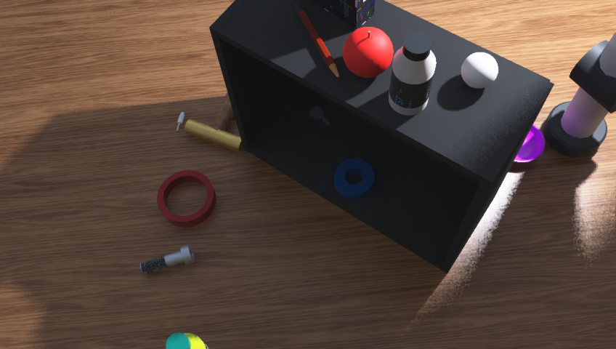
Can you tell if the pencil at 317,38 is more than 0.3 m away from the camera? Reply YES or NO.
YES

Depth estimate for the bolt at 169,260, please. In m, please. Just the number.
0.988

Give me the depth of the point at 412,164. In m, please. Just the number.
1.059

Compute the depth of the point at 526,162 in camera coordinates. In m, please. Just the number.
1.040

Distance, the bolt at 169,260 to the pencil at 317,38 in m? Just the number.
0.442

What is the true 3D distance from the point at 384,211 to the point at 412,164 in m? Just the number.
0.103

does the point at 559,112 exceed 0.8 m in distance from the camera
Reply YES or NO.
YES

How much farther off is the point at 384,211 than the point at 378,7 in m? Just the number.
0.207

